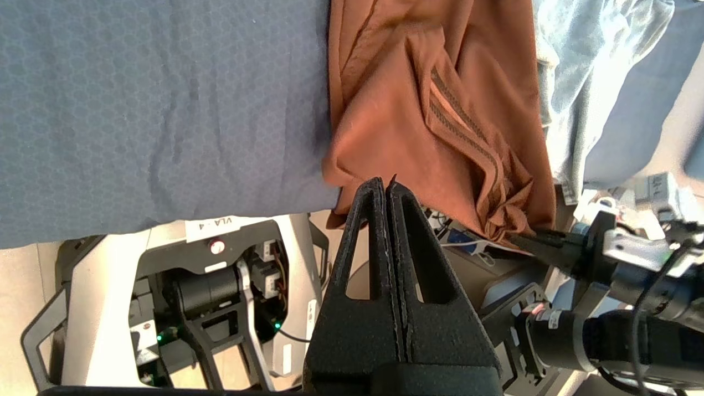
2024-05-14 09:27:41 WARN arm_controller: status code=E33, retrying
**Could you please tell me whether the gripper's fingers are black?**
Yes, the gripper's fingers are black.

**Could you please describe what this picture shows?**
A black gripper is held over a blue-grey patterned surface with crumpled fabric items on it, with robotic equipment visible beyond its edge.

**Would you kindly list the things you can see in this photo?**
A black gripper, a rust-brown cloth item, a light blue cloth item, a blue-grey patterned covering, a white label and robotic equipment.

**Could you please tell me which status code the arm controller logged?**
Status code E33

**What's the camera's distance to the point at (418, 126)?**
321 mm.

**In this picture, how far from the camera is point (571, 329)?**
465 mm.

